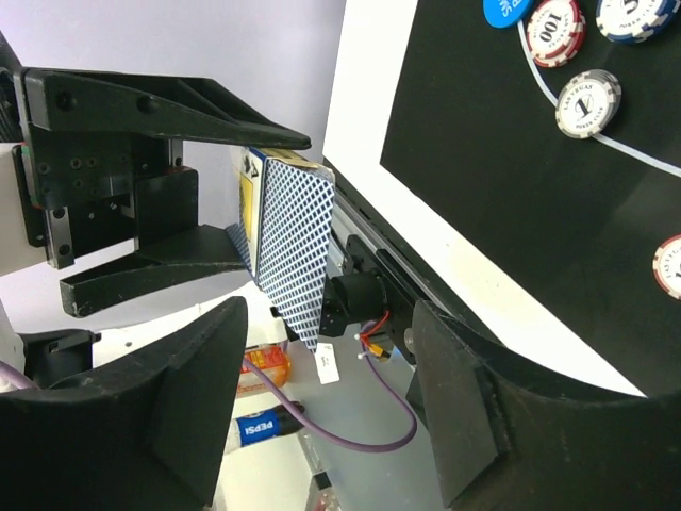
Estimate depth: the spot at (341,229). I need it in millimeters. 640 mm
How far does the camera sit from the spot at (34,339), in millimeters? 424 mm
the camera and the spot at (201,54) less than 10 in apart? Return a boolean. false
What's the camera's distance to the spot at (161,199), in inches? 9.7 in
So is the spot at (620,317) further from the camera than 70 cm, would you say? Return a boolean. false
